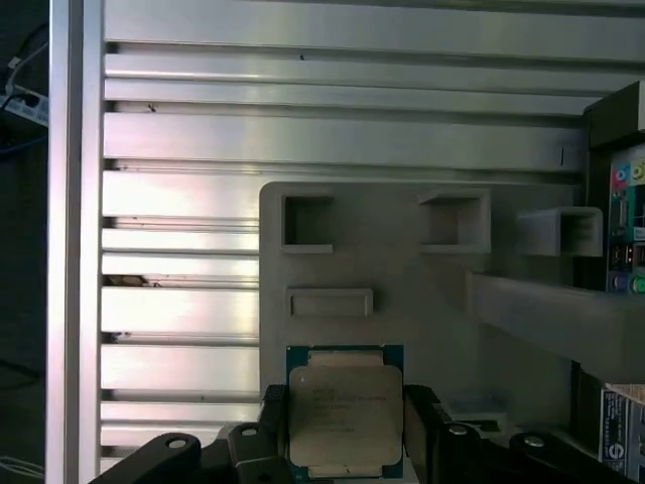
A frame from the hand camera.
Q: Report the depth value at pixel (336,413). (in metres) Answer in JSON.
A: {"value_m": 0.15}
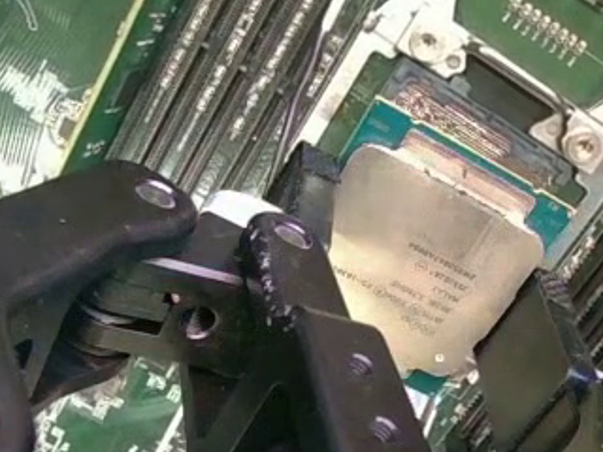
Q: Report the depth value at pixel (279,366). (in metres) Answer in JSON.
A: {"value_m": 0.09}
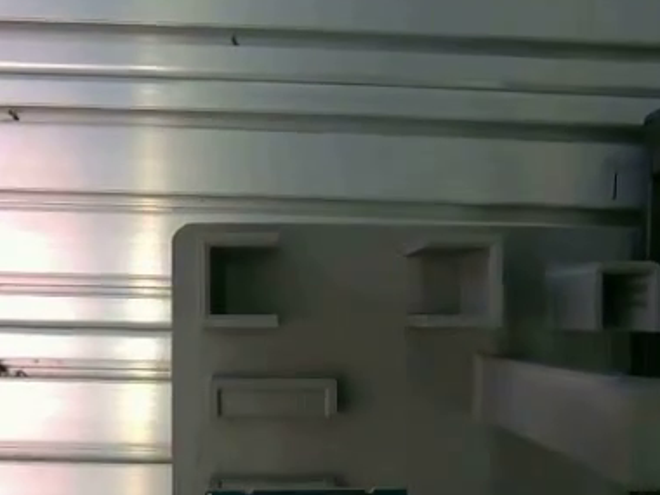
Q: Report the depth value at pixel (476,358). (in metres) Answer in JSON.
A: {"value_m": 0.33}
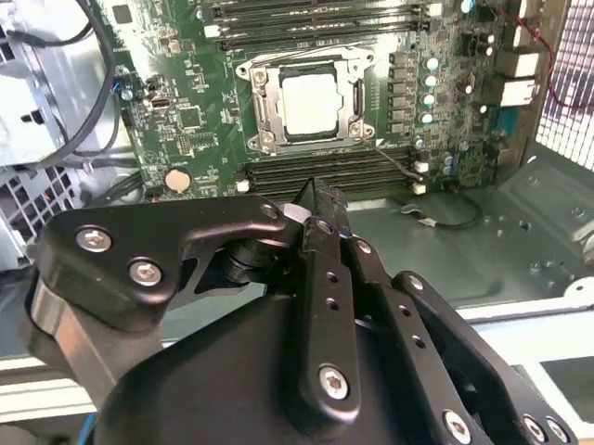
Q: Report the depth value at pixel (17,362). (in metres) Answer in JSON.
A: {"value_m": 0.20}
